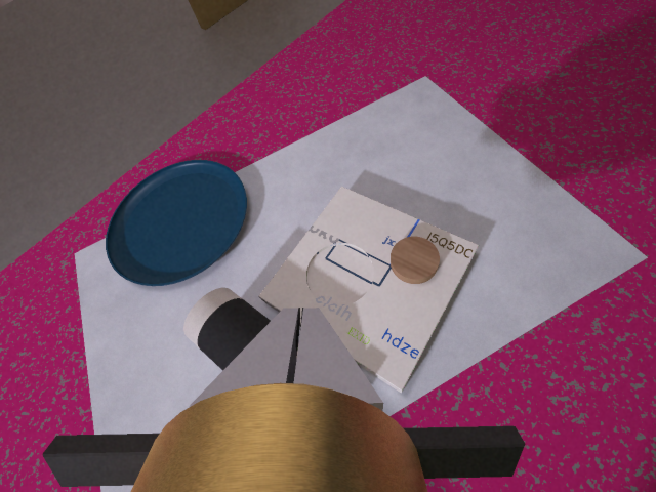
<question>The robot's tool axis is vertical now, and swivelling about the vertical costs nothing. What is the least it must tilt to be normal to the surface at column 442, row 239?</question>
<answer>0°</answer>
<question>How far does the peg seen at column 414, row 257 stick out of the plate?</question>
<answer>0.4 in</answer>
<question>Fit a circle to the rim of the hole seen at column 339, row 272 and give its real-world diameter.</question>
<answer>2.0 in</answer>
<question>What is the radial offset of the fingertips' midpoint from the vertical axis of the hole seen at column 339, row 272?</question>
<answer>2.2 in</answer>
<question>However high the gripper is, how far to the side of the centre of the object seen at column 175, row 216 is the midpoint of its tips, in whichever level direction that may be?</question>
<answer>7.6 in</answer>
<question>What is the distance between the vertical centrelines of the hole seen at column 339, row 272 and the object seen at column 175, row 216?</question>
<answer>6.7 in</answer>
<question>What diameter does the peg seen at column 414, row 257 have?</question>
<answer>1.3 in</answer>
